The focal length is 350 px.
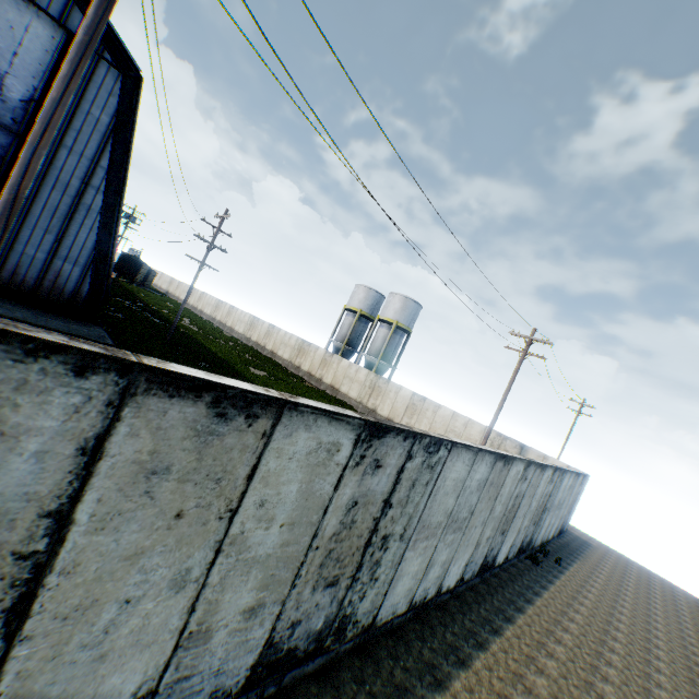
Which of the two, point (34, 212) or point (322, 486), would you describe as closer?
point (322, 486)

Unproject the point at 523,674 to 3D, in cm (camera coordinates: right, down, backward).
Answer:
(349, 651, -700)

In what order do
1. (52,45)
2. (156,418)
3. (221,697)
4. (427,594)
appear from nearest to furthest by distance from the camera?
1. (156,418)
2. (221,697)
3. (427,594)
4. (52,45)

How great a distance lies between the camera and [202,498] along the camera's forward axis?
2.82 m

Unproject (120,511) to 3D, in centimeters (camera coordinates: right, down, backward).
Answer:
(-158, 112, -241)

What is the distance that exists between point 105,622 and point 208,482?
117cm

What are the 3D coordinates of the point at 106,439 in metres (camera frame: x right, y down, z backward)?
(-1.54, 0.57, -2.21)

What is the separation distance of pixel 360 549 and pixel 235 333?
44849 millimetres

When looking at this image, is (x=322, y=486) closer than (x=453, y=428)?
Yes

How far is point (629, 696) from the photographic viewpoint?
7859 mm

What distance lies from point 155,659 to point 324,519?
1.85 meters

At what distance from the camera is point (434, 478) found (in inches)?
224

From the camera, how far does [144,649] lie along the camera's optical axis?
2879 millimetres

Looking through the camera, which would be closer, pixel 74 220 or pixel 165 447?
pixel 165 447

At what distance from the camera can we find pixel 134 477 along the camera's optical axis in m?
2.41

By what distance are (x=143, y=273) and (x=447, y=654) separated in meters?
63.8

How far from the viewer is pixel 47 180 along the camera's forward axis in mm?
14289

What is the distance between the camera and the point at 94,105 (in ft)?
47.8

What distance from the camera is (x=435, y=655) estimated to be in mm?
6430

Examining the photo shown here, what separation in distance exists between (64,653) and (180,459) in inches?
59.5

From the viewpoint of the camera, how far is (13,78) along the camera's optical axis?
1290cm

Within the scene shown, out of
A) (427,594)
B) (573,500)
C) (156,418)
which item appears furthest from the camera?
(573,500)

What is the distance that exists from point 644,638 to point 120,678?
51.3 ft
